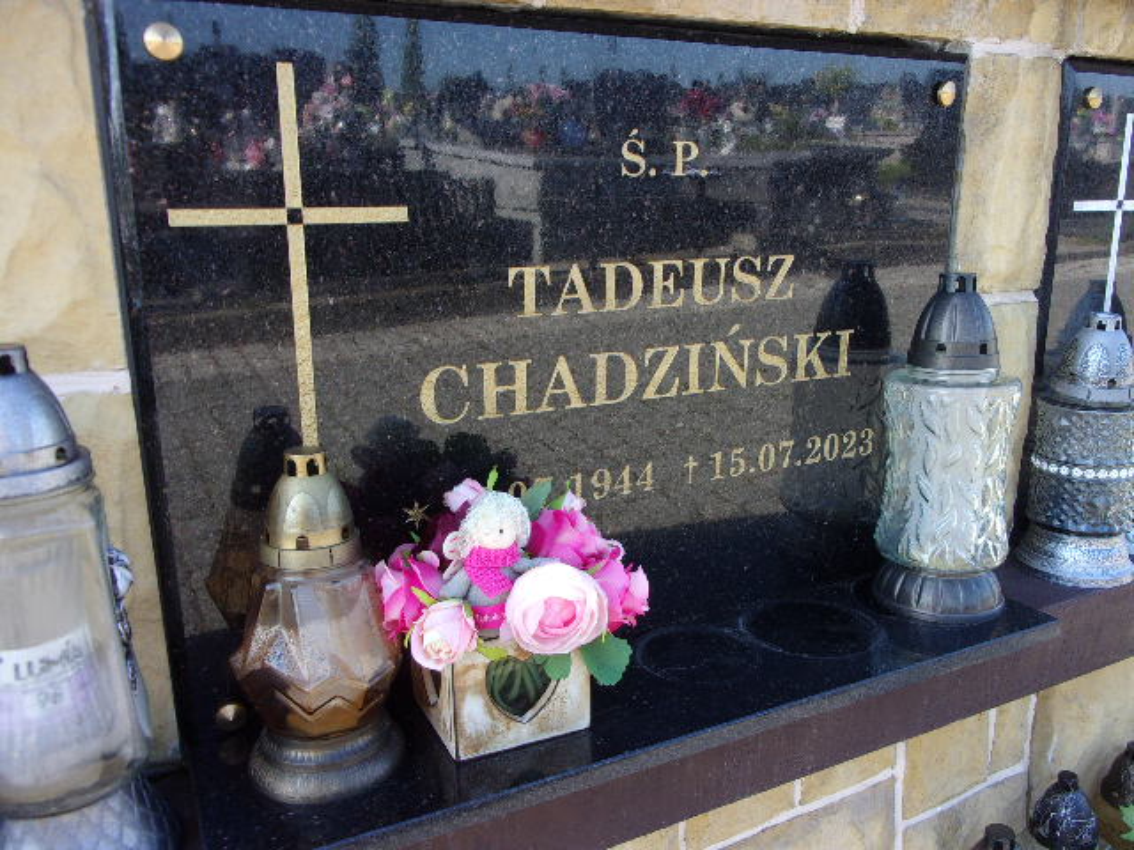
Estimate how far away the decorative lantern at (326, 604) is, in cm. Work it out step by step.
Edges: (286, 454), (344, 798)
True span ~ 24.7 cm
Apparent span = sqrt((344 - 286)**2 + (798 - 454)**2) = 349 px
Focal length ~ 920 px
Depth = focal length * true span / apparent span = 920 * 24.7 / 349 = 65.1 cm
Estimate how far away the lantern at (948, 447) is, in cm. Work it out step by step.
Edges: (959, 271), (939, 621)
True span ~ 34.8 cm
Apparent span = sqrt((959 - 939)**2 + (621 - 271)**2) = 351 px
Depth = focal length * true span / apparent span = 920 * 34.8 / 351 = 91.2 cm
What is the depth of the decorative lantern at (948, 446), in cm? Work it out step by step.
Edges: (961, 271), (933, 621)
True span ~ 34.8 cm
Apparent span = sqrt((961 - 933)**2 + (621 - 271)**2) = 351 px
Depth = focal length * true span / apparent span = 920 * 34.8 / 351 = 91.2 cm
